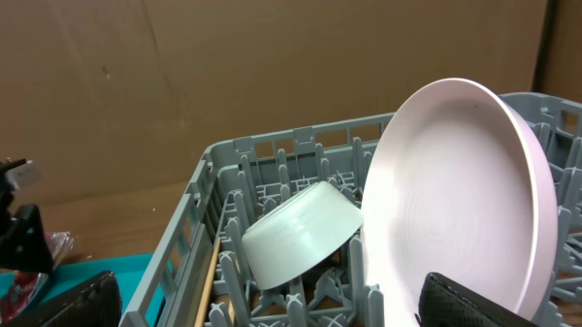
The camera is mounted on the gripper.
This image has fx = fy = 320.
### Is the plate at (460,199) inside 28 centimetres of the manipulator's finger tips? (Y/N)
Y

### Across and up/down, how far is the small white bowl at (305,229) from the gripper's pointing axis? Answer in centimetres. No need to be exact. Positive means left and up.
(-3, -7)

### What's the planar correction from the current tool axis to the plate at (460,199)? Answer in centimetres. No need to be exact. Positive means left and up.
(-13, -3)

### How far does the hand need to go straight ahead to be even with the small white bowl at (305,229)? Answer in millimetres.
128

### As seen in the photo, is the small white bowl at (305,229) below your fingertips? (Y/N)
N

